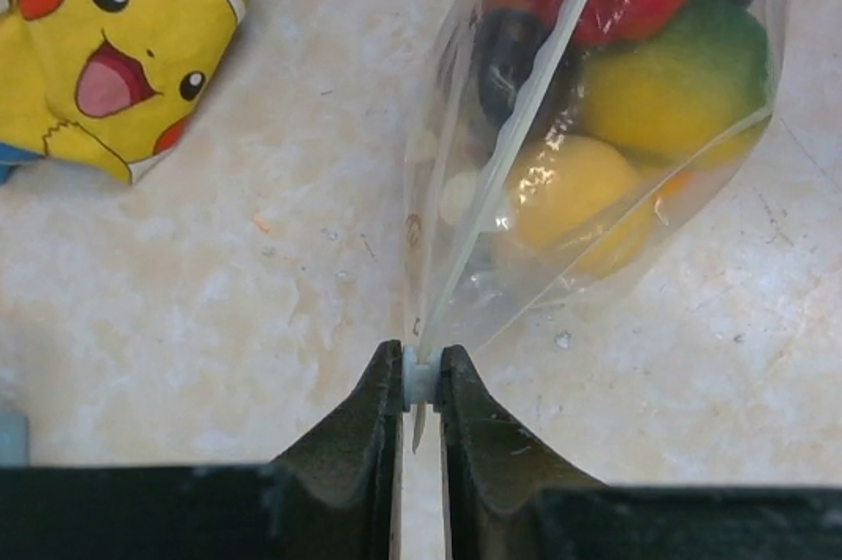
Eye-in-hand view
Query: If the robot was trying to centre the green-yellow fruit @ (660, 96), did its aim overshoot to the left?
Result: Yes
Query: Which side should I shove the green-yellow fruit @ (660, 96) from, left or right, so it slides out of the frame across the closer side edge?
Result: Left
